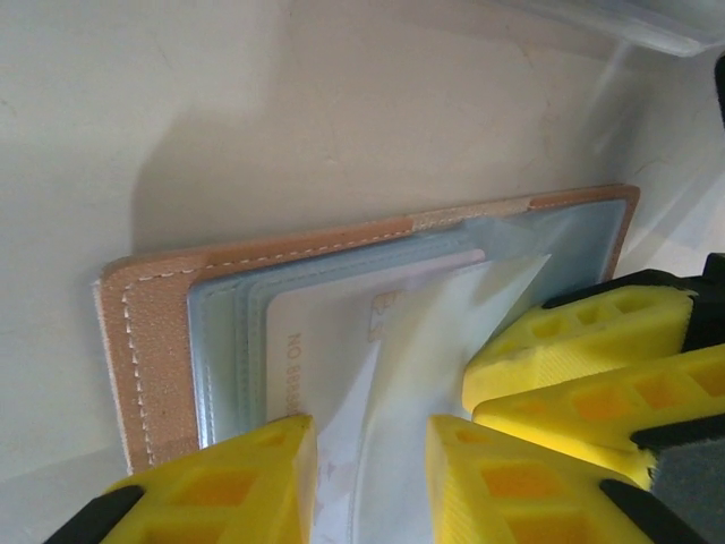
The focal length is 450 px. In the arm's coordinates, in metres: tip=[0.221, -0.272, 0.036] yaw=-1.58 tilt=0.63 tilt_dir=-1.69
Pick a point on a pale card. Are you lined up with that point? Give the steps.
Pale card: pixel (323, 346)
Where the gripper would land if it went straight down: (344, 408)
Gap right in the picture: about -0.004 m
Gap up in the picture: about 0.020 m
Picture right, in the arm's axes = (cos(yaw), sin(yaw)) = (cos(-1.58), sin(-1.58)) = (-0.009, -1.000)
Picture up, in the arm's axes = (-sin(yaw), cos(yaw)) = (1.000, -0.009)
Move = gap right * picture right + gap up * picture up = -0.004 * (-0.009, -1.000) + 0.020 * (1.000, -0.009) = (0.020, 0.004) m
Goal = tip + move = (0.221, -0.272) + (0.020, 0.004) = (0.241, -0.268) m
Distance to move = sqrt(0.020^2 + 0.004^2) = 0.02040 m
Lined up (within 0.02 m)? 0.02040 >= 0.02, so no
